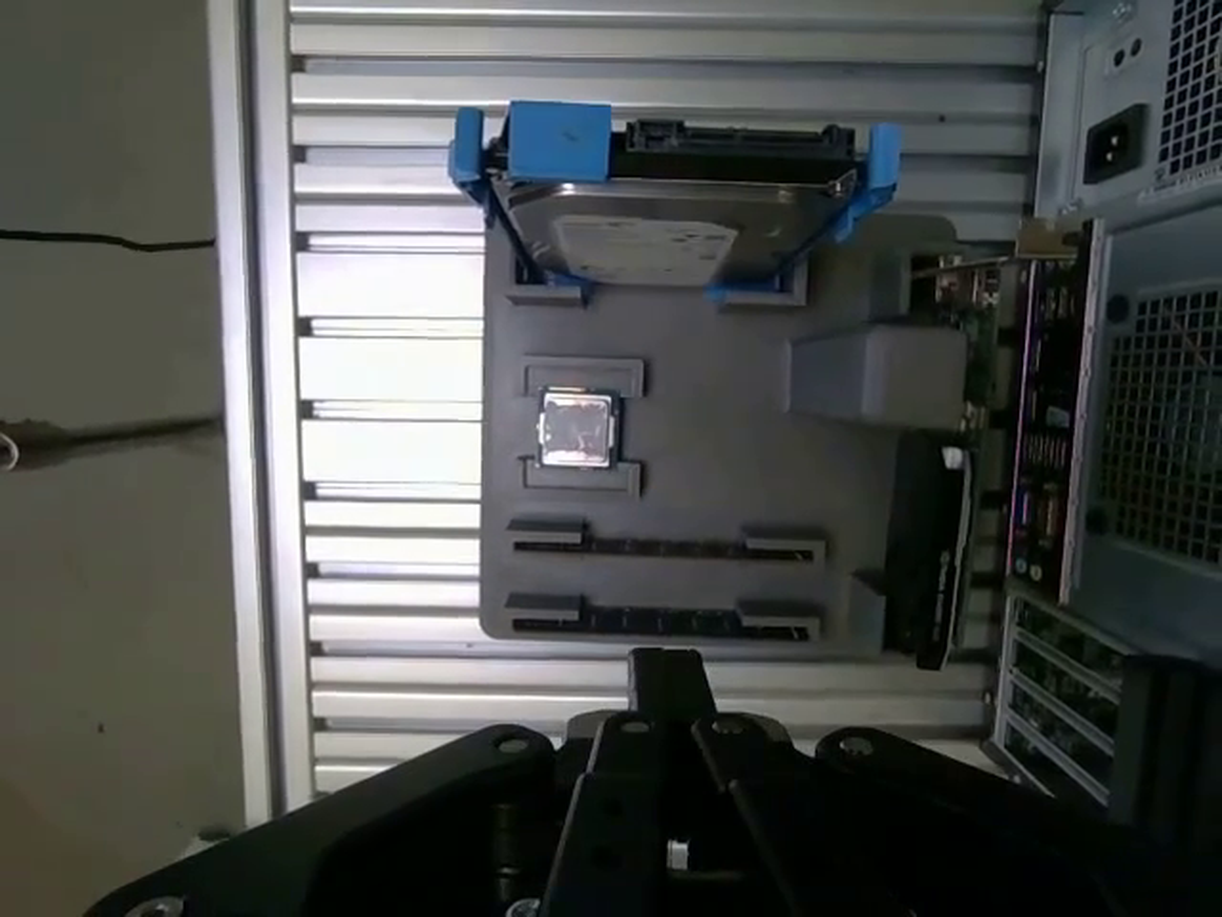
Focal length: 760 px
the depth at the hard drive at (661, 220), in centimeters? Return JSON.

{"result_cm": 22.8}

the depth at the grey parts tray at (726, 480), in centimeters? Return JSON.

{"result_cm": 35.5}

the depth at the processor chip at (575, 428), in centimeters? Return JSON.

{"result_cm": 34.2}

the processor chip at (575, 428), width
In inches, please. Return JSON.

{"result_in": 1.4}

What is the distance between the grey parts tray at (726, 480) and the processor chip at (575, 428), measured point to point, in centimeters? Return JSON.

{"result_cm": 7.5}

